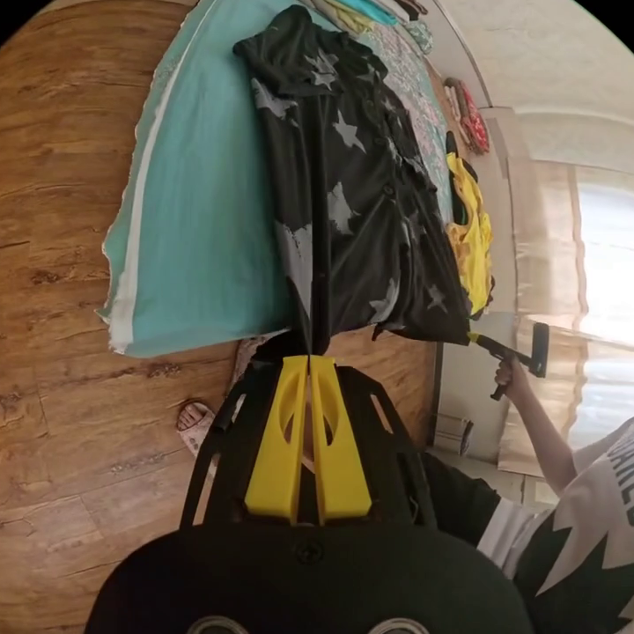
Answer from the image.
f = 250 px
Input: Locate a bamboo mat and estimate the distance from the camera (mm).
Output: not in frame
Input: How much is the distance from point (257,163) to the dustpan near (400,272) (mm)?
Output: no dustpan in this image
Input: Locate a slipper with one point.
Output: (193,438)
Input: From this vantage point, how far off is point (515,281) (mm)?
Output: approx. 1768 millimeters
